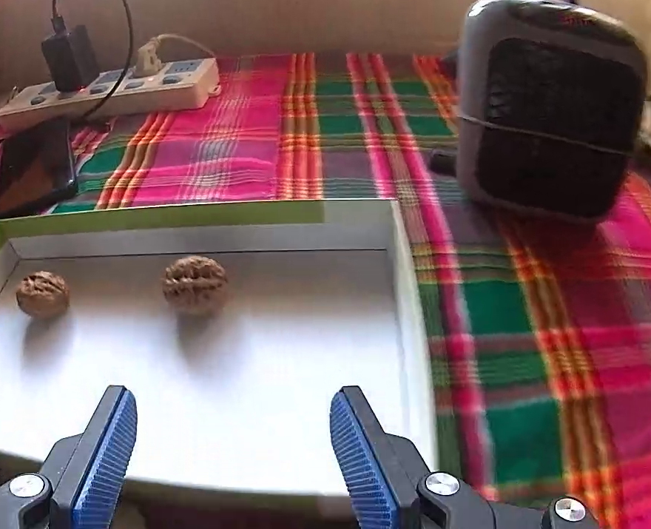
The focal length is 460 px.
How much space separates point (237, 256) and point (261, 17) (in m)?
0.39

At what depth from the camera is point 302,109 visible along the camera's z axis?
392mm

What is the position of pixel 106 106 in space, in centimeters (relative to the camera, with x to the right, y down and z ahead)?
(-21.2, -16.2, 39.8)

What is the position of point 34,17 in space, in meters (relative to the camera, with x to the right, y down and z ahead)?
(-0.375, -0.351, 0.461)

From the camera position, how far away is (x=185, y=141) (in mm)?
351

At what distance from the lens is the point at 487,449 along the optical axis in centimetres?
17.4

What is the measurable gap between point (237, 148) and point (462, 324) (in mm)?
216

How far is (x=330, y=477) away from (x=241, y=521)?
0.128 feet

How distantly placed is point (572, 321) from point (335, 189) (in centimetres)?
17.1

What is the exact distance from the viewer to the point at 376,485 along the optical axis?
81 millimetres

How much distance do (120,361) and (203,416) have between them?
0.177 feet

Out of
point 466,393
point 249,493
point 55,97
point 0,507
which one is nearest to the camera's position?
point 0,507

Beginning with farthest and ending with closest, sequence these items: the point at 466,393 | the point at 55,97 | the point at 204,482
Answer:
the point at 55,97, the point at 466,393, the point at 204,482

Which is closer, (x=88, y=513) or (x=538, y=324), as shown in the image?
(x=88, y=513)

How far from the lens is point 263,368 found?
0.20m

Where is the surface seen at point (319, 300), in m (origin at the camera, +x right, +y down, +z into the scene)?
(-0.003, 0.018, 0.230)

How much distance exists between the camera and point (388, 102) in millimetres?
401

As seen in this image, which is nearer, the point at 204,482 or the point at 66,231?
the point at 204,482

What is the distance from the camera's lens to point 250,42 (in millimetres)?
517

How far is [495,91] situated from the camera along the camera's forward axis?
0.745 ft

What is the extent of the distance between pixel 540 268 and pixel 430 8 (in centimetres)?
38.8

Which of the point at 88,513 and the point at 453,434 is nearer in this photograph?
the point at 88,513

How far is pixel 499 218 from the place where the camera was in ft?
0.92
